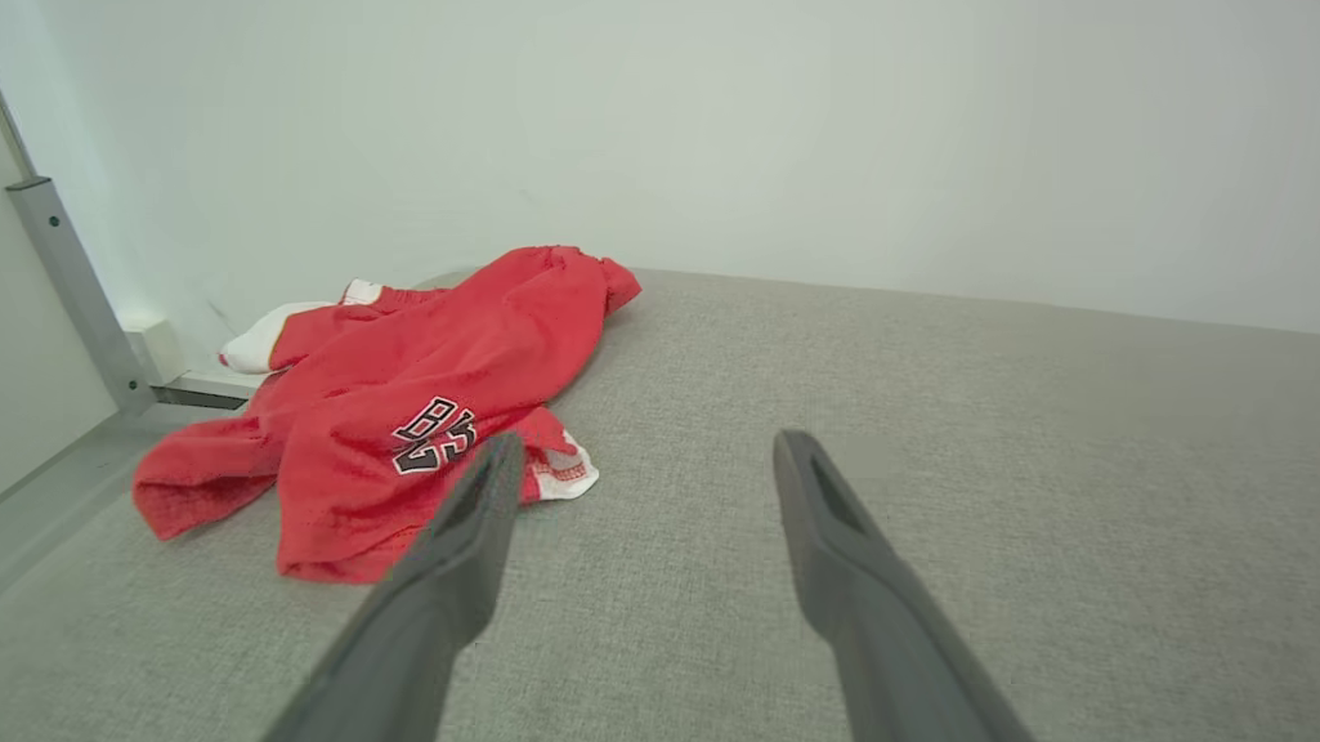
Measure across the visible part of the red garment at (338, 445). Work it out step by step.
Real size ≈ 23.0 cm
Edge pixels: (153, 530), (602, 325)
Size in pixels = √((602 − 153)² + (530 − 325)²) = 494 px
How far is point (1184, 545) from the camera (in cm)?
23.2
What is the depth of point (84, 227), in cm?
75.8
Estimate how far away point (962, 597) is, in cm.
21.9
